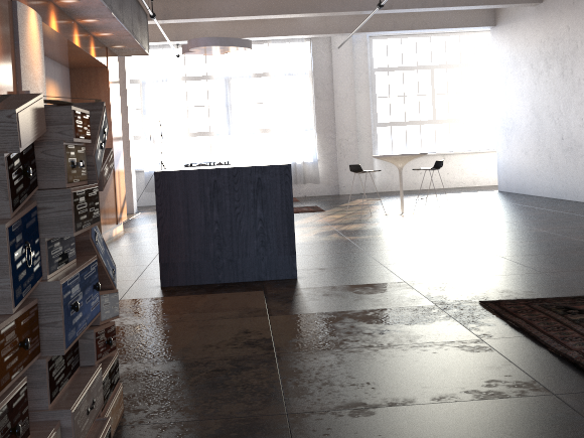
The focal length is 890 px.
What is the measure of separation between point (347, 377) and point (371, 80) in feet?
58.1

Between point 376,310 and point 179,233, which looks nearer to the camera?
point 376,310

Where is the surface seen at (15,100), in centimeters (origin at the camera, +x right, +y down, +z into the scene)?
(-80, -35, 258)

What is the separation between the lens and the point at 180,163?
20.8 m

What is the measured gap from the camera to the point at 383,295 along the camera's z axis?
252 inches

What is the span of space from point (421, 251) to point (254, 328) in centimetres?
383

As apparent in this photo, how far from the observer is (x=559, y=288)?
628cm

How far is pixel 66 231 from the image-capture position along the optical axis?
2.77m

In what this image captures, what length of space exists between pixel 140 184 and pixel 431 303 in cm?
1573

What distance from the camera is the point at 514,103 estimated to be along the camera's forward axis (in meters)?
17.6

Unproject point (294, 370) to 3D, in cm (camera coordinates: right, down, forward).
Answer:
(1, 73, 436)

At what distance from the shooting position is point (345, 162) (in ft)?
69.3

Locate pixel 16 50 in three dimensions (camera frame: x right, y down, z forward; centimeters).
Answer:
(-228, -139, 732)

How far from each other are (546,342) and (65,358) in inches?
102

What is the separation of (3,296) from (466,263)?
5.93 m

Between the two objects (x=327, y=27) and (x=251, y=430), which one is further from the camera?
(x=327, y=27)

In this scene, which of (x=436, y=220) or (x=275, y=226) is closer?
(x=275, y=226)

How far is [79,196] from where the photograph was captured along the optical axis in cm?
288

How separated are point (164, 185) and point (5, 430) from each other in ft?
17.0

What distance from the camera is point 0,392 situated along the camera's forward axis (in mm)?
2256

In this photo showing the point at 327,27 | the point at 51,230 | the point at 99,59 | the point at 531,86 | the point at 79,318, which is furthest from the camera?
the point at 327,27

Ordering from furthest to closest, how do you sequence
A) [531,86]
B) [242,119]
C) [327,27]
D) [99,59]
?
[242,119]
[327,27]
[531,86]
[99,59]

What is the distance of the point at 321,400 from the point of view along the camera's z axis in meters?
3.81
